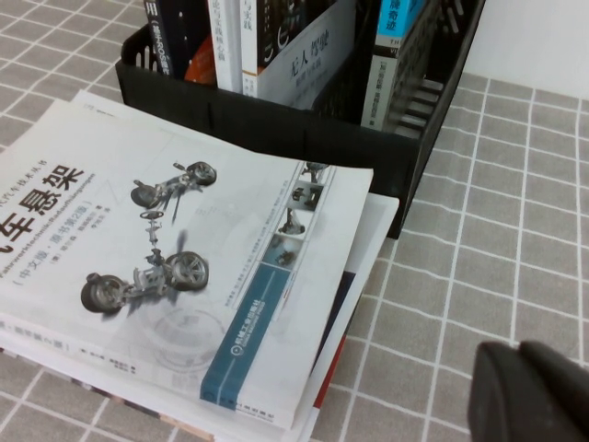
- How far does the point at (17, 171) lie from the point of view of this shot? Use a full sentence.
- From the lens, the point at (17, 171) is about 39.7 centimetres away.
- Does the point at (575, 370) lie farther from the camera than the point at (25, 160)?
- No
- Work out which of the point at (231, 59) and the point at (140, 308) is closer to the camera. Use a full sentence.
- In the comparison between the point at (231, 59) and the point at (140, 308), the closer to the camera is the point at (140, 308).
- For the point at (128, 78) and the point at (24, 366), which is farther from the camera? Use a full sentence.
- Seen from the camera, of the point at (128, 78) and the point at (24, 366) the further one is the point at (128, 78).
